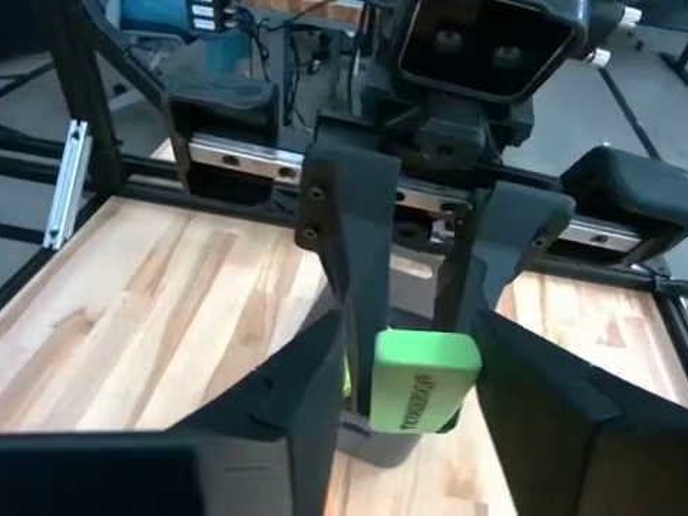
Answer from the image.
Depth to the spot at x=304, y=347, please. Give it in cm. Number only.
8.6

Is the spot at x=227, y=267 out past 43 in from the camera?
no

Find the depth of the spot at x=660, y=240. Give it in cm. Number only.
16.4

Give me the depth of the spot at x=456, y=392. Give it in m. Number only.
0.101

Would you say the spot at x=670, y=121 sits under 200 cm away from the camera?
no

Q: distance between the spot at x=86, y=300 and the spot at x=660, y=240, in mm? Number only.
518

